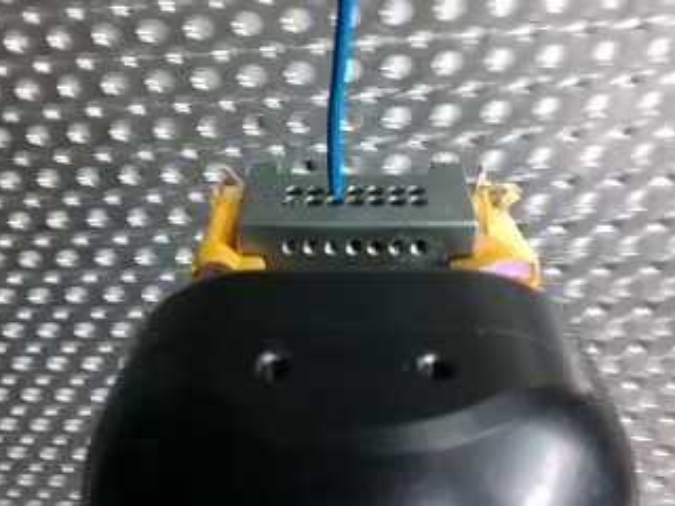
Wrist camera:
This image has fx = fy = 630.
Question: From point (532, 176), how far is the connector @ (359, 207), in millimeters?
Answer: ~160 mm.

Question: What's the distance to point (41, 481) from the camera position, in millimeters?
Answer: ~372 mm.

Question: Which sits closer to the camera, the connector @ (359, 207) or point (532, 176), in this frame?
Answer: The connector @ (359, 207).

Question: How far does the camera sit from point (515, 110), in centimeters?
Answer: ~25.8 cm.

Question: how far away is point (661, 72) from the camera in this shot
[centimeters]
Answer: ~24.6 cm.

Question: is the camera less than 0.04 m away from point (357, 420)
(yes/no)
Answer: No.

